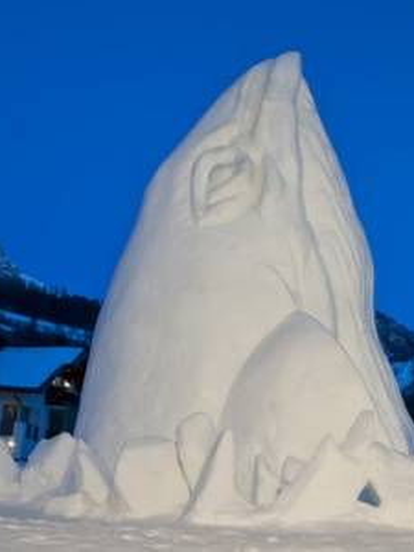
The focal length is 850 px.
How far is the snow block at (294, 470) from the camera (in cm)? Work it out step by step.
Edges: (298, 458), (282, 485)
Real span ~ 30.5 cm
Apparent span = sqrt((298 - 282)**2 + (485 - 458)**2) = 31 px
Depth = focal length * real span / apparent span = 850 * 30.5 / 31 = 836.3 cm
